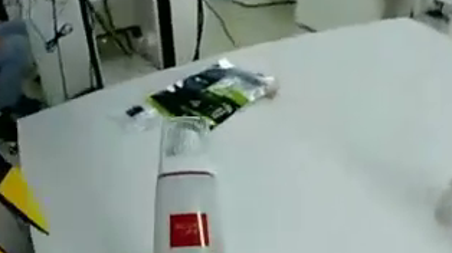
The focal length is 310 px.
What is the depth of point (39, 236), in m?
0.235
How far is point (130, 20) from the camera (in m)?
2.036
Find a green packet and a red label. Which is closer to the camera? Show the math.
Green packet: at (215, 92), depth ≈ 40.4 cm
Red label: at (186, 226), depth ≈ 11.4 cm
Compare the depths: 11.4 < 40.4
Closer to the camera: red label
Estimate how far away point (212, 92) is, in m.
0.405
